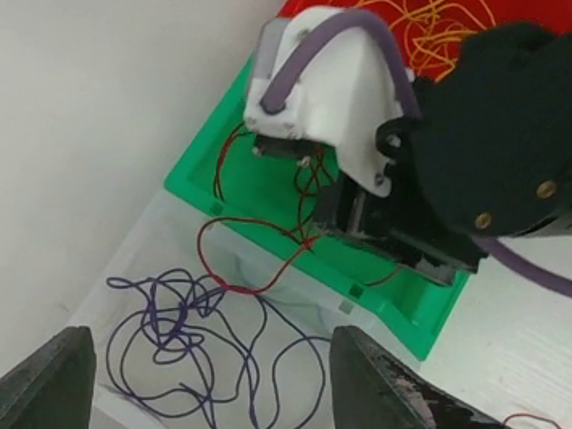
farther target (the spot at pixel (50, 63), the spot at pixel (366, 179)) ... The spot at pixel (50, 63).
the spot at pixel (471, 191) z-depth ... 21 cm.
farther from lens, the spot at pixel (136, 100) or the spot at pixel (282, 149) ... The spot at pixel (136, 100).
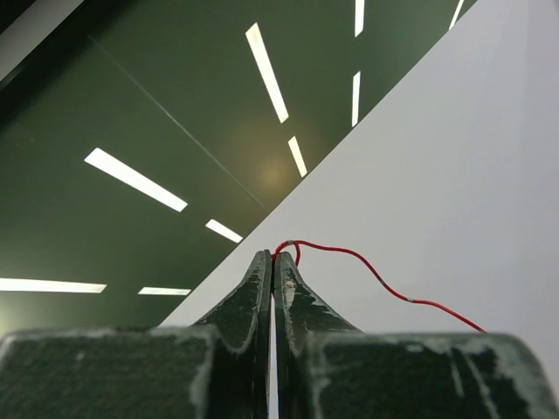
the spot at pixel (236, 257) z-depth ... 80 cm.
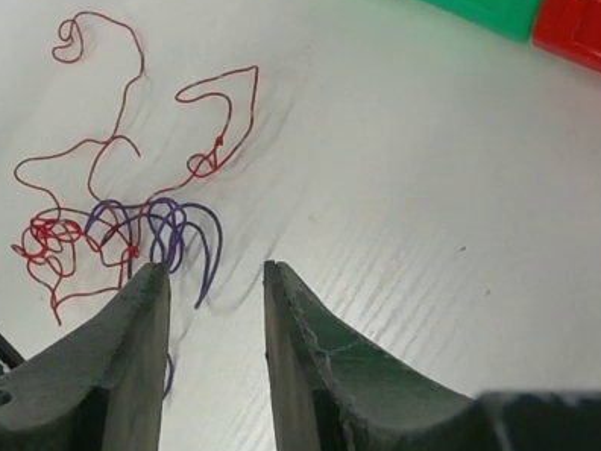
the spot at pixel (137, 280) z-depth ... 13 cm.
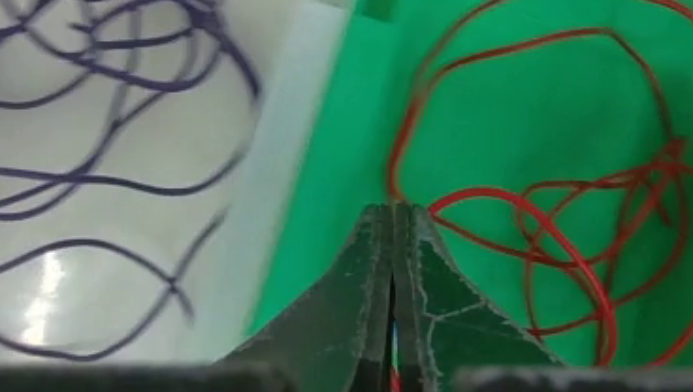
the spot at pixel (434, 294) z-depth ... 10 cm.
